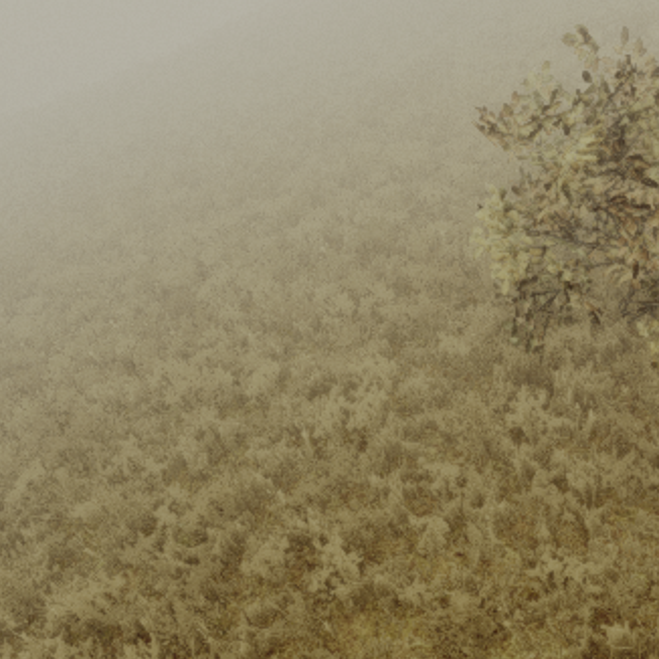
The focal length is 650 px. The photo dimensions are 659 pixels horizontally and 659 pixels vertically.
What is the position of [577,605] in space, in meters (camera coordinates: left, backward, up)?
(-1.88, -4.81, -2.10)

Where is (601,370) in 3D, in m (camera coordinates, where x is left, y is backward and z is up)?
(-2.78, -6.62, -0.44)

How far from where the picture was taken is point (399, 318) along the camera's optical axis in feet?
26.8

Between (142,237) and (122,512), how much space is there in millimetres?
9144

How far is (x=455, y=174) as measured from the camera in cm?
1091

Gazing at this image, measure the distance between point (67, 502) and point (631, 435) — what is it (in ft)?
19.3

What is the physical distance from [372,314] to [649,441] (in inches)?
155

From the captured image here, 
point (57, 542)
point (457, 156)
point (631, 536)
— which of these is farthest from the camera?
point (457, 156)

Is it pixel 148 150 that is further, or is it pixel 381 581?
pixel 148 150

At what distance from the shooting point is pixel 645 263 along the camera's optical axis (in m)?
5.75

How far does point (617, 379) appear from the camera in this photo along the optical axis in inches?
259

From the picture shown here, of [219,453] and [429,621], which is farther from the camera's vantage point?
[219,453]

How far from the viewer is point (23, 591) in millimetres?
6483

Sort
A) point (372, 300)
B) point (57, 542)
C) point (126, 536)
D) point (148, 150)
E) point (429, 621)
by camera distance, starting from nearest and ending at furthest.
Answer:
point (429, 621), point (126, 536), point (57, 542), point (372, 300), point (148, 150)

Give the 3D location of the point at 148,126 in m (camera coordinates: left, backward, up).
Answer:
(6.33, -22.98, 7.04)

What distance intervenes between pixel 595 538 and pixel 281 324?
5311 millimetres

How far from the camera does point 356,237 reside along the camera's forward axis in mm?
10601

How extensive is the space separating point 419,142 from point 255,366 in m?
6.57

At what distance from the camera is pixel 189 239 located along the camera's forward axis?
42.0 feet

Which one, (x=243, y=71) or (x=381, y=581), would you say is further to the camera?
(x=243, y=71)

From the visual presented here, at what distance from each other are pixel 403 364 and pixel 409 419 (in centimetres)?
120

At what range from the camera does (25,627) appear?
6.50 metres

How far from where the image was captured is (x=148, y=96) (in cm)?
2919
